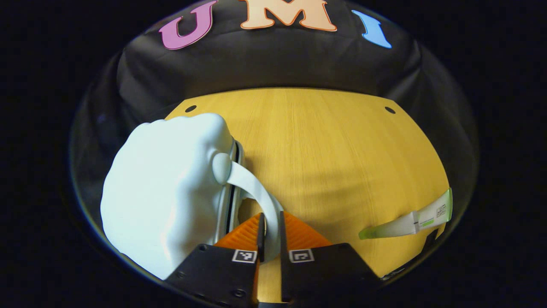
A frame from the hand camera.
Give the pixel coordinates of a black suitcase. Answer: No black suitcase in view, so I can't say.
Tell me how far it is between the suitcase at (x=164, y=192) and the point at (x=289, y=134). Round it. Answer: They're about 12 in apart.
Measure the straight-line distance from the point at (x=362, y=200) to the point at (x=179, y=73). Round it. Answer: About 32 in, straight-line.
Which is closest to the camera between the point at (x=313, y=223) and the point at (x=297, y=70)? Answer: That would be the point at (x=313, y=223).
